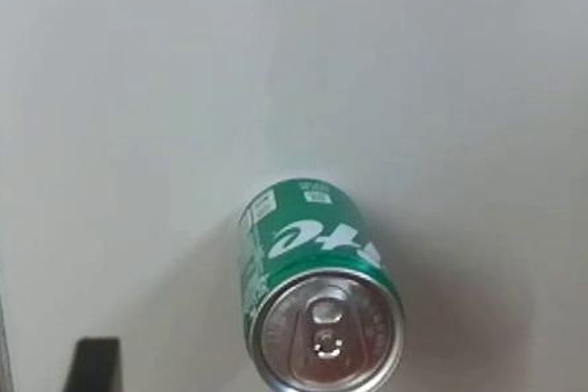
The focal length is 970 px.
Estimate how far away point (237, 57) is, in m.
0.397
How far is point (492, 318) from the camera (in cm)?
44.0
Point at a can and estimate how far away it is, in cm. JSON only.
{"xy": [322, 300], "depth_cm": 33.7}
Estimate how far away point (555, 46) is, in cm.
39.4
